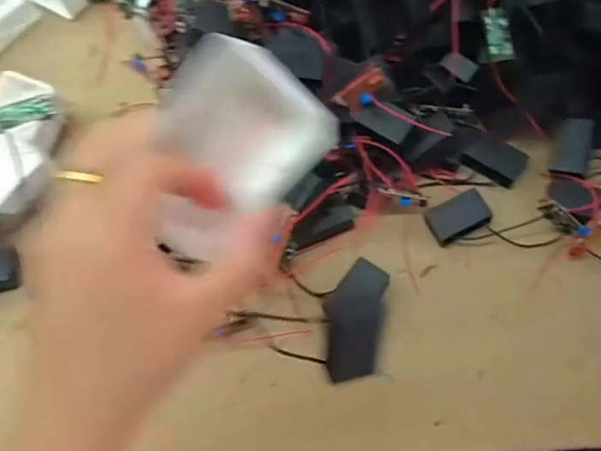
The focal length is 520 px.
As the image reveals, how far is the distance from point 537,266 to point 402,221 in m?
0.113

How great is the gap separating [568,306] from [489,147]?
14.4 centimetres

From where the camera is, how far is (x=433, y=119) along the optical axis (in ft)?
1.374

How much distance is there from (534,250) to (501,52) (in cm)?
15.5

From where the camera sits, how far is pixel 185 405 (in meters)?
0.410

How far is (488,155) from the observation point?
0.410 meters

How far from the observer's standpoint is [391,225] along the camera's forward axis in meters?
0.406

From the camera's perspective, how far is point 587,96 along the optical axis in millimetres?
378

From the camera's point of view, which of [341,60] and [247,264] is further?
[341,60]

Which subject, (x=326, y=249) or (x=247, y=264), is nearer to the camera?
(x=247, y=264)

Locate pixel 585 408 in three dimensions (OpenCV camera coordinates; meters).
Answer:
(0.203, 0.131, 0.340)

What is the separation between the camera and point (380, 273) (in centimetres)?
39.1

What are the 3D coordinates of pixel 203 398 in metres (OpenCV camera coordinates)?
(-0.067, 0.128, 0.413)

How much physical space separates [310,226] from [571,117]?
0.757ft

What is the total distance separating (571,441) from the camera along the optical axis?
13.20 inches

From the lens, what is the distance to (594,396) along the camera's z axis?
1.118ft

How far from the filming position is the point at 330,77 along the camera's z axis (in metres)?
0.416

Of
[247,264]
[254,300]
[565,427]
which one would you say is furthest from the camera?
[254,300]

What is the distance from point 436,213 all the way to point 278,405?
192 mm

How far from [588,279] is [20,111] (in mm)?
441

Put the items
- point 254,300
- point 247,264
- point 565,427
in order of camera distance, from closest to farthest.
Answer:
point 247,264 < point 565,427 < point 254,300

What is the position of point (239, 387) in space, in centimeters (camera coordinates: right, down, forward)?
(-4.2, 12.2, 41.4)
